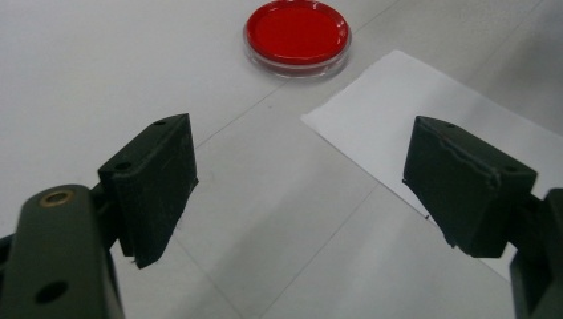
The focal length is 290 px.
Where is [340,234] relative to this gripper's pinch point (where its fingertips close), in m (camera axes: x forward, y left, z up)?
(0.038, -0.025, -0.043)

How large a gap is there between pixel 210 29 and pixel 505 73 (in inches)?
8.98

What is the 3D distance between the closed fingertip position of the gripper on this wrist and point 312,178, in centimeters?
5.9

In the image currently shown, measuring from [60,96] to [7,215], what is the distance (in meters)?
0.085

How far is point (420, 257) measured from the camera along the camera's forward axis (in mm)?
140

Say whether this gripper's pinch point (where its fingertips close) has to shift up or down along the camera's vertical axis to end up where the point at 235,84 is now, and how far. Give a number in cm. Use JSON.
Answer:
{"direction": "up", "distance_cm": 4.8}

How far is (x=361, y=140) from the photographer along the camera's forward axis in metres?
0.177

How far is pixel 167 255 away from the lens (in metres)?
0.139

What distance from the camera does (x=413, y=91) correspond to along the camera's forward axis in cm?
20.1

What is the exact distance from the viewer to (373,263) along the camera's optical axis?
0.139 meters

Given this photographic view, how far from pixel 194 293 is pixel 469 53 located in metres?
0.252

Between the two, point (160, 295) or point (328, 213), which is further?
point (328, 213)

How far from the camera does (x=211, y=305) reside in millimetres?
128

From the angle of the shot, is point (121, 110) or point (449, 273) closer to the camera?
point (449, 273)

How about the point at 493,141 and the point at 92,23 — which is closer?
the point at 493,141

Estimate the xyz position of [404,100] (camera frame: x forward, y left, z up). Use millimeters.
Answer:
(195, -83, 40)

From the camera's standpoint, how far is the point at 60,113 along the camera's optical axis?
0.606 ft

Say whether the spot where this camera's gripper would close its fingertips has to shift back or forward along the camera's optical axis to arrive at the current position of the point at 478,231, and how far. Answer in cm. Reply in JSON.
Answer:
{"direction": "back", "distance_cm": 5.0}

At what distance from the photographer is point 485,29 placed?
239 millimetres

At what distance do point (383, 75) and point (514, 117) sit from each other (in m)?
0.089

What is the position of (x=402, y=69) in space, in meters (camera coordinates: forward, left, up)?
(0.212, -0.089, 0.066)

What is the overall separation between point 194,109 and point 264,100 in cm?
4.7

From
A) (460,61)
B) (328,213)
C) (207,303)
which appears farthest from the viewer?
(460,61)

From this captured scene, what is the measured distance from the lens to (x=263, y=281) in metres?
0.134

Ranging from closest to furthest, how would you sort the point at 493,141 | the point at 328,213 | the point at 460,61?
the point at 328,213
the point at 493,141
the point at 460,61

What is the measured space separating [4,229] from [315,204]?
15.8cm

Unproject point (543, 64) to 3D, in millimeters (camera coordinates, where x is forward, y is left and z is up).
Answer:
(217, -199, 72)
